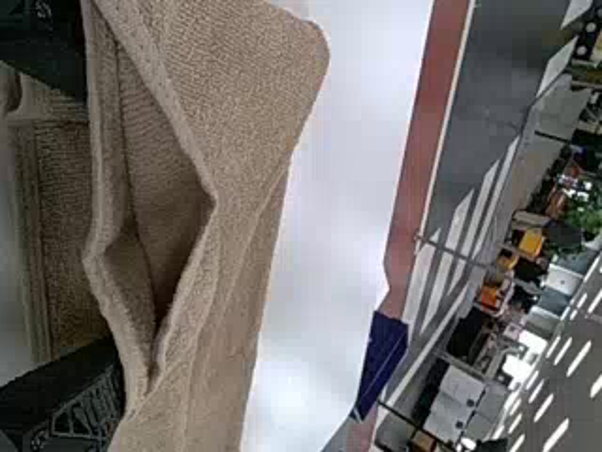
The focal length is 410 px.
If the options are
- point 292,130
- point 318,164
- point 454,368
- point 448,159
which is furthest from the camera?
point 454,368

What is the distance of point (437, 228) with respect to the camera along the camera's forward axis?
4220mm

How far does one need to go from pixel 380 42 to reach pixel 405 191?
9.346 feet

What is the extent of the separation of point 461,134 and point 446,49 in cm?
112.2

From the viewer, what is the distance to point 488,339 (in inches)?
326.07

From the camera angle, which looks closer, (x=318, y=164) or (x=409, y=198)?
(x=318, y=164)

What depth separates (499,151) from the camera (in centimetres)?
512.0

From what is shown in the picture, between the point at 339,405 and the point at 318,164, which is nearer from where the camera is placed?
the point at 318,164

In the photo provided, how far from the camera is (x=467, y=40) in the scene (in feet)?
9.48

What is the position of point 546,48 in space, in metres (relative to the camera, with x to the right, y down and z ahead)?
(3.057, -2.215, 4.950)

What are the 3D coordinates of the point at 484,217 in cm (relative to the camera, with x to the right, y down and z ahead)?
(272.9, -12.6, 598.3)

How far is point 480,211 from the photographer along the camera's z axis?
5661 millimetres

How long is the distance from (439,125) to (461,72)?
1.382ft

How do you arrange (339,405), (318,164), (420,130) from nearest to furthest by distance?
(318,164) < (339,405) < (420,130)

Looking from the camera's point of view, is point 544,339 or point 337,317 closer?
point 337,317

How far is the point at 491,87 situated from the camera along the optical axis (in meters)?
3.80

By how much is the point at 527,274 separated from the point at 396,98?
9200 mm

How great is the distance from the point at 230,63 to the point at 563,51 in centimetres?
738.4

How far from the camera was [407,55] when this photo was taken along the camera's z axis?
409mm

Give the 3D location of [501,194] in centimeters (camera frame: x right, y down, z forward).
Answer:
(315.8, -48.9, 632.5)

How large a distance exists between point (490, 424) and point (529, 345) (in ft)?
6.09

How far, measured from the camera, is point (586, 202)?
364.93 inches

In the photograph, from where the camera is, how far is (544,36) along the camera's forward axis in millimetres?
4658
